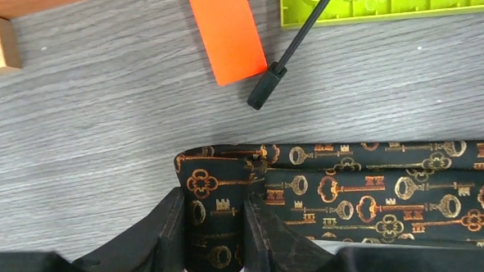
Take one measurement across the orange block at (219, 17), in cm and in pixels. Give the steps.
Real size ~ 2.3 cm
Edges: (198, 25), (249, 8)
Apparent size = sqrt((249 - 198)**2 + (25 - 8)**2) = 54 px
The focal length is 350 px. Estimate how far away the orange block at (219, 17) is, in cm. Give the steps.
Depth = focal length * real size / apparent size = 350 * 2.3 / 54 = 14.9 cm
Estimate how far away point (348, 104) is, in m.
0.17
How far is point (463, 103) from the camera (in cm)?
16.1
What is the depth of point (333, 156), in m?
0.17
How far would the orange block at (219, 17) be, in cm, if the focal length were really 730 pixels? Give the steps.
Depth = focal length * real size / apparent size = 730 * 2.3 / 54 = 31.1 cm
